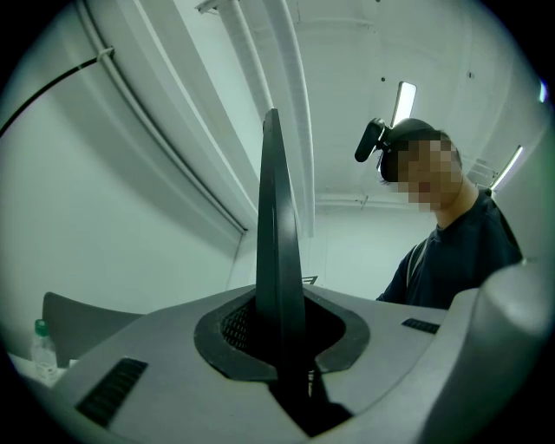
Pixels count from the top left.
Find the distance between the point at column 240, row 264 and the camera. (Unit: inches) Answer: 47.6 inches
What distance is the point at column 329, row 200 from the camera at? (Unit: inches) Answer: 89.3 inches
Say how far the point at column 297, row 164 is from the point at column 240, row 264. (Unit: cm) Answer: 110.4 centimetres
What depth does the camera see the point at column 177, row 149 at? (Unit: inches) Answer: 24.3 inches
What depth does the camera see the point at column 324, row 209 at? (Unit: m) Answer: 2.267 metres
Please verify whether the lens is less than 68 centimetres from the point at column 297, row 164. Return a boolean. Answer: False
